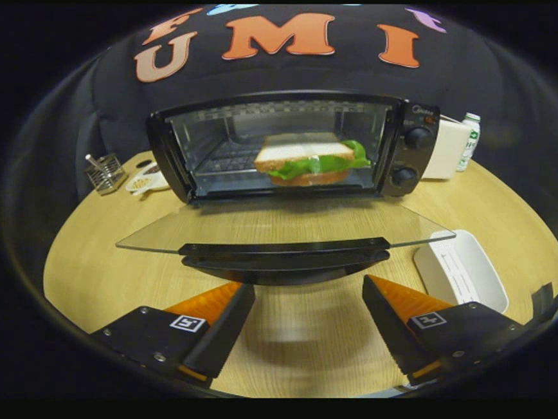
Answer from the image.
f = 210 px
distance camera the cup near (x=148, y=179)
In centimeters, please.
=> I'd estimate 44.4 centimeters.
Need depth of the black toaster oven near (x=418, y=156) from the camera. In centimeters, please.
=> Approximately 22.7 centimeters.
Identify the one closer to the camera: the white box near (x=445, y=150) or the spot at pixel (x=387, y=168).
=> It's the spot at pixel (x=387, y=168).
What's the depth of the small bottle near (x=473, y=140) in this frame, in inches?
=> Approximately 12.0 inches.
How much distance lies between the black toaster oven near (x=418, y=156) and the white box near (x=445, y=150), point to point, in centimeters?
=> My estimate is 15.0 centimeters.
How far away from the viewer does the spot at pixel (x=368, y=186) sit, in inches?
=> Roughly 11.4 inches.
